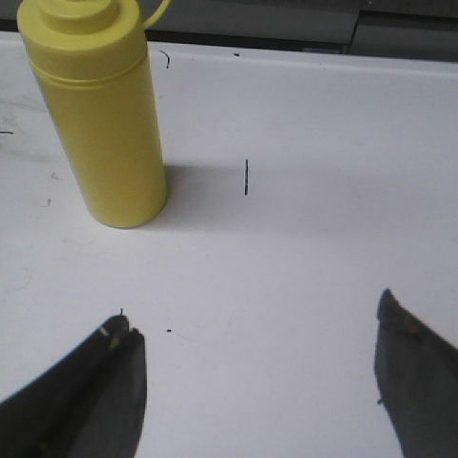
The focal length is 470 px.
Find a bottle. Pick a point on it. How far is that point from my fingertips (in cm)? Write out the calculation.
Where the fingertips would meet: pixel (260, 346), depth ≈ 11.7 cm
Bottle: pixel (86, 45), depth ≈ 22.7 cm
Ahead = object depth − fingertip depth = 22.7 − 11.7 = 11.0 cm
Right of the fingertips ≈ -8.1 cm
Down from the fingertips ≈ -11.5 cm
Straight-line distance = √(ahead² + right² + down²) = √(11.0² + (-8.1)² + (-11.5)²) = 17.9 cm
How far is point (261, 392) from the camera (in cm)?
30.1
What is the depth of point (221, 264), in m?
0.349
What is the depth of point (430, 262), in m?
0.363
